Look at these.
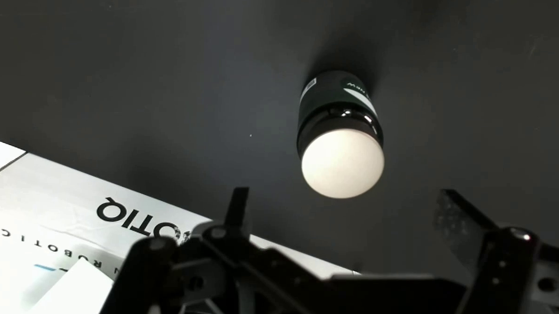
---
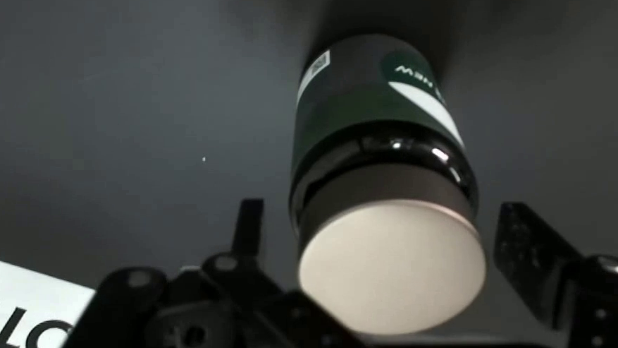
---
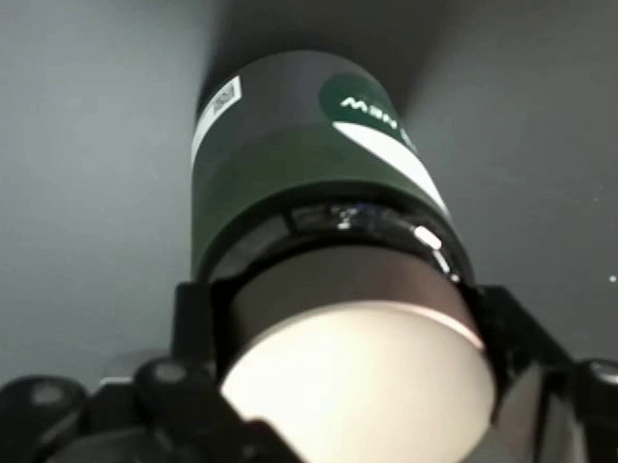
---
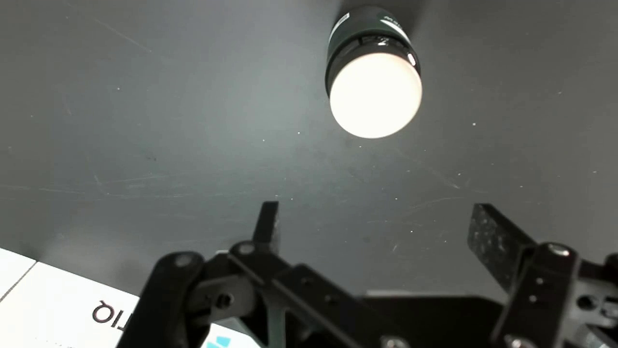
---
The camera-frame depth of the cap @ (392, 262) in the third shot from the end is 14.9 cm.
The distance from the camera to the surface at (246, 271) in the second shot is 11.6 cm.
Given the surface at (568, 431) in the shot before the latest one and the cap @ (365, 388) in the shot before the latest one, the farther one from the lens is the cap @ (365, 388) in the shot before the latest one.
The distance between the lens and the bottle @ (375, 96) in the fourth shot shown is 21.3 cm.
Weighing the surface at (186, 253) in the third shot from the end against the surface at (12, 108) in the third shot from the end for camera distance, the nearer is the surface at (12, 108) in the third shot from the end.
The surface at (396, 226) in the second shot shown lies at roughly 14.2 cm from the camera.
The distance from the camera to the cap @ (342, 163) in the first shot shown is 22.6 cm.
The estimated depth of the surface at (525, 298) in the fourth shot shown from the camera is 8.6 cm.
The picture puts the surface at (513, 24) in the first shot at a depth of 28.1 cm.
